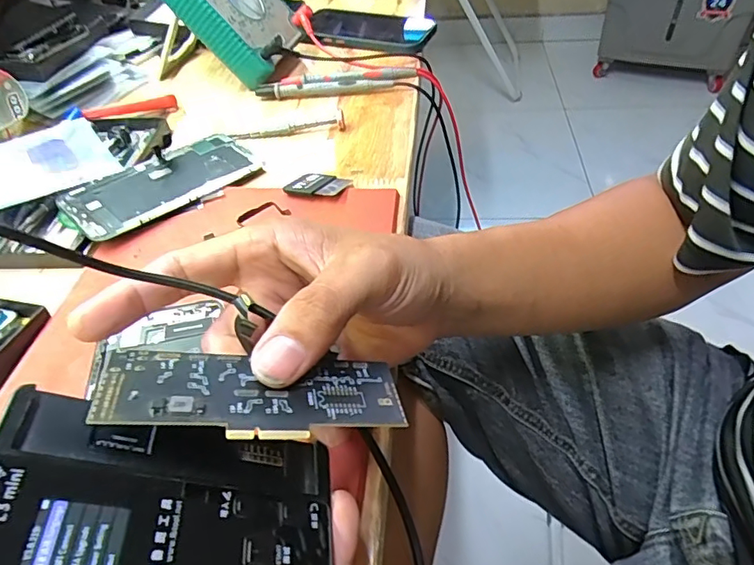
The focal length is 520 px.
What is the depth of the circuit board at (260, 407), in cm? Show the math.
Edge pixels: (92, 392), (400, 398)
Physical size ≈ 10.4 cm
Size in pixels = √((400 − 92)² + (398 − 392)²) = 308 px
Depth = focal length × physical size / size in pixels = 520 × 10.4 / 308 = 17.6 cm
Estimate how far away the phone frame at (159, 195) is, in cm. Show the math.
Edge pixels: (70, 223), (249, 150)
Physical size ≈ 14.1 cm
Size in pixels = √((249 − 70)² + (223 − 150)²) = 193 px
Depth = focal length × physical size / size in pixels = 520 × 14.1 / 193 = 38.0 cm
